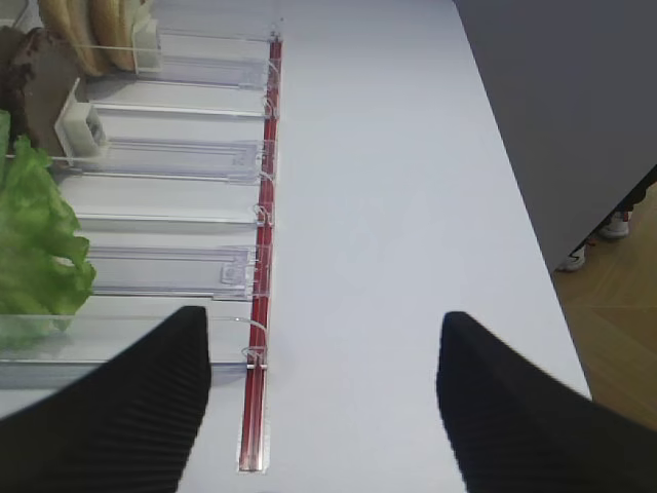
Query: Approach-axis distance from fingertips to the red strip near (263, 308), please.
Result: Estimated 6.8 inches.
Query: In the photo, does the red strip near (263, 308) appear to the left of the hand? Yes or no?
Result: yes
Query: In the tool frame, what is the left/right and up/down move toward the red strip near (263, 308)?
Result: Move the gripper 1.6 inches to the left and 3.7 inches down.
